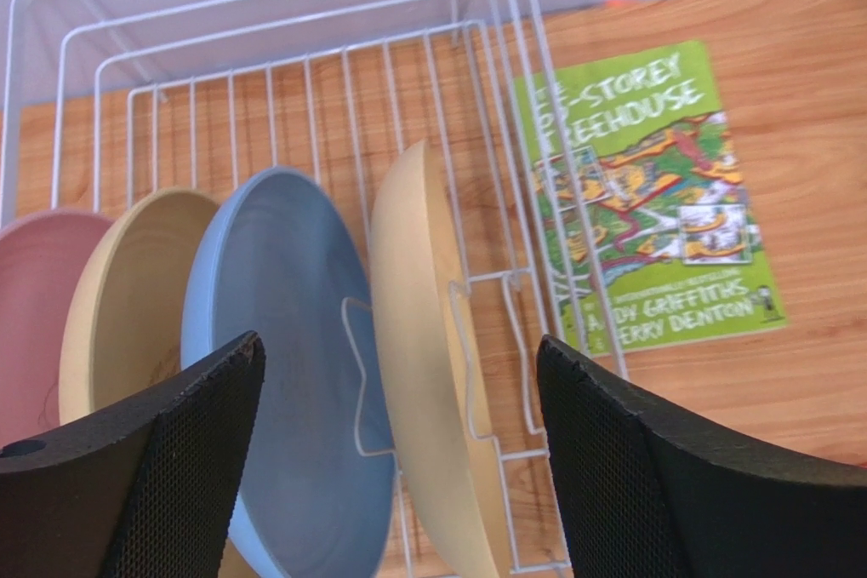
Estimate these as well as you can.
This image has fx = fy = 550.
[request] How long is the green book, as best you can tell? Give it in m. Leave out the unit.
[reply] 0.195
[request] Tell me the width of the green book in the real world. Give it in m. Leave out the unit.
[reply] 0.129
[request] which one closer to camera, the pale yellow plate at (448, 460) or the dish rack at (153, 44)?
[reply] pale yellow plate
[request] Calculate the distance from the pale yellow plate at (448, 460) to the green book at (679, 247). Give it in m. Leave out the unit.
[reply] 0.245
